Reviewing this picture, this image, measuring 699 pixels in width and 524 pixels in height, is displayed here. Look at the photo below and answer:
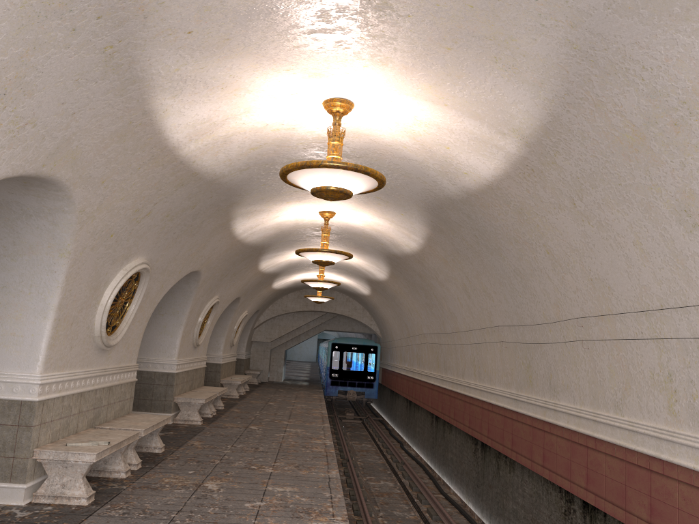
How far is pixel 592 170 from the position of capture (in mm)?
4774

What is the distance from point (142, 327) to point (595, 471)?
6.46 meters

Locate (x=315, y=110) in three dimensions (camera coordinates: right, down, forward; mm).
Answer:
(-341, -1502, 5985)

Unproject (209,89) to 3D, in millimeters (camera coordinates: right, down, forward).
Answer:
(-1171, -1445, 5076)

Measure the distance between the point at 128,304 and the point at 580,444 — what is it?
5815mm

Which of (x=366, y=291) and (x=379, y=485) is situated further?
(x=366, y=291)

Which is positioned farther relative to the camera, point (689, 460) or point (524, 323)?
point (524, 323)

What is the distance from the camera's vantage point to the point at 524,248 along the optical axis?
6.92m

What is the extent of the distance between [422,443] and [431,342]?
3.03 m

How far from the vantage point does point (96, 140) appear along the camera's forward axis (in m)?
4.82

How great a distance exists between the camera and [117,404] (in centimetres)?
842

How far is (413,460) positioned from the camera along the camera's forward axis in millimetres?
15316

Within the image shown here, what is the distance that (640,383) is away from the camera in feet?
17.5

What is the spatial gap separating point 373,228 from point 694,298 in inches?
278

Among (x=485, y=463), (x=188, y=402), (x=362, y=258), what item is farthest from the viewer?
(x=362, y=258)

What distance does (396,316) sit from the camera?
1849cm

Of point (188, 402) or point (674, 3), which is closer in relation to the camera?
point (674, 3)

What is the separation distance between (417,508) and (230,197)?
662 centimetres

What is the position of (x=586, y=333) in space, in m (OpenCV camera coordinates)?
(2.45, 0.74, 6.26)

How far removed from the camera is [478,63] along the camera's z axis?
177 inches

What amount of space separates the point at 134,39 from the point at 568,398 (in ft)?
18.7

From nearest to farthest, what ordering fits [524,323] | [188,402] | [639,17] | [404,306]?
1. [639,17]
2. [524,323]
3. [188,402]
4. [404,306]

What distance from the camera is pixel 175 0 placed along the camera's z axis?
3769 mm
